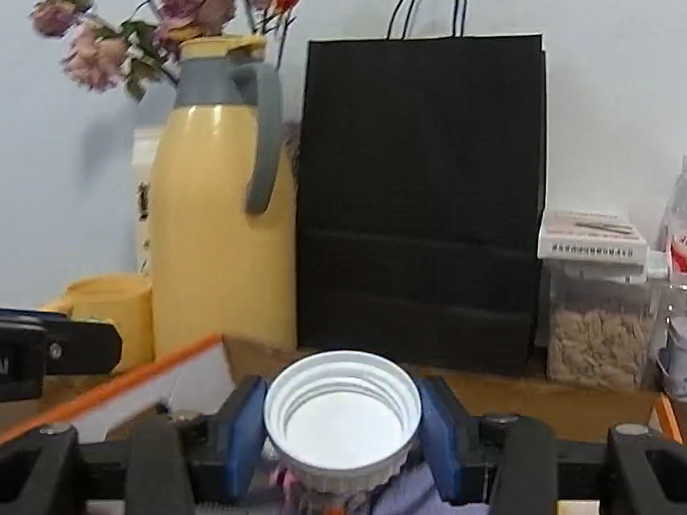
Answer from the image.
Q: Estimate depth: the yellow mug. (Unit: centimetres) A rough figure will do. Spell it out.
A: fifty-four centimetres
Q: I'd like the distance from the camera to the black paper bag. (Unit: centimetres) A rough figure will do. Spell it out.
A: fifty-eight centimetres
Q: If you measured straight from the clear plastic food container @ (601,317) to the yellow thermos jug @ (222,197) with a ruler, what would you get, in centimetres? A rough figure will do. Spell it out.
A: thirty-six centimetres
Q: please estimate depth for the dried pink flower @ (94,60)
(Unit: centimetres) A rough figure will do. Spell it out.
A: fifty-seven centimetres
